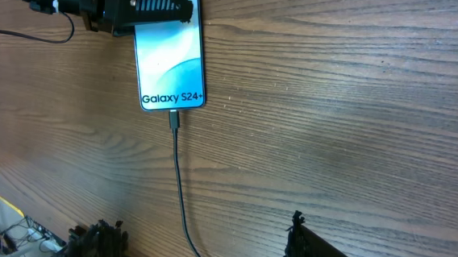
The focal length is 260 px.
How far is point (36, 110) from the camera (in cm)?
54.1
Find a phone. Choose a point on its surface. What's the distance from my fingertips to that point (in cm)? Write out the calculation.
Where the fingertips would meet: pixel (205, 237), depth ~ 9.5 cm
Phone: pixel (168, 40), depth ~ 30.4 cm
Ahead = object depth - fingertip depth = 30.4 - 9.5 = 20.9 cm
Right of the fingertips ~ -4.4 cm
Down from the fingertips ~ -15.2 cm
Straight-line distance = sqrt(ahead**2 + right**2 + down**2) = sqrt(20.9**2 + (-4.4)**2 + (-15.2)**2) = 26.2 cm
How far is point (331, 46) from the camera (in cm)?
23.5
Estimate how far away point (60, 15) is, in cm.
44.8
